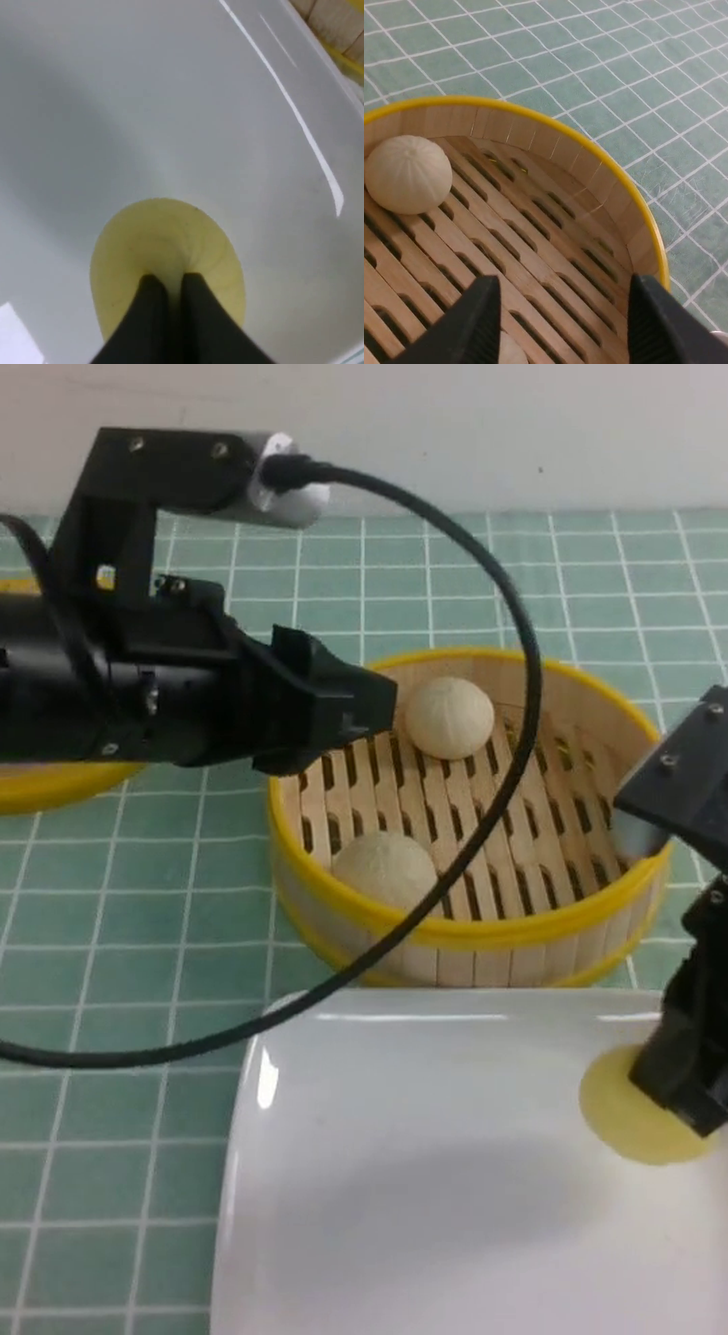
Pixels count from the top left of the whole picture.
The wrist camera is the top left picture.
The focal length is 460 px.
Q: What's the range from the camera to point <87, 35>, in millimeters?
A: About 194 millimeters.
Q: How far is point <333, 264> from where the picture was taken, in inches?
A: About 7 inches.
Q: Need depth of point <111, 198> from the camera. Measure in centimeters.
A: About 19 centimeters.
